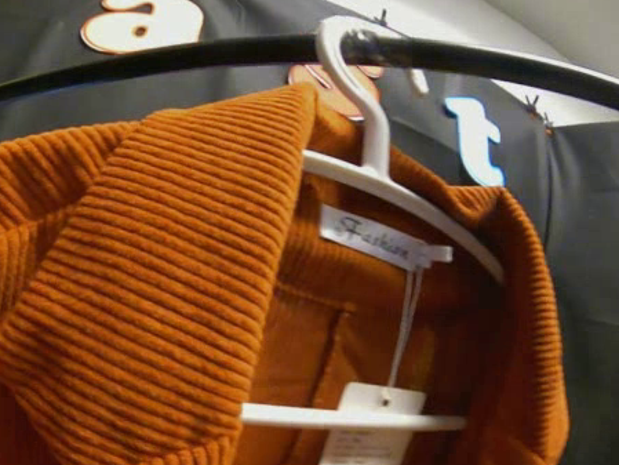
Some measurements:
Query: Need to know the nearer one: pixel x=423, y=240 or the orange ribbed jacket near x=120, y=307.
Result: The orange ribbed jacket near x=120, y=307 is in front.
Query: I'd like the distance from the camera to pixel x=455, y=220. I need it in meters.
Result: I'd say 0.184 m.
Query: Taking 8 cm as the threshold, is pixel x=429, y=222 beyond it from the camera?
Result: yep
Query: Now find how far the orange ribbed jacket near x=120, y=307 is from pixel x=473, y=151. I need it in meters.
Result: They're about 1.055 m apart.
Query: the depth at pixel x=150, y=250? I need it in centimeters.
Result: Estimated at 9.5 cm.
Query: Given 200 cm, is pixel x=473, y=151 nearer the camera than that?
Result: yep
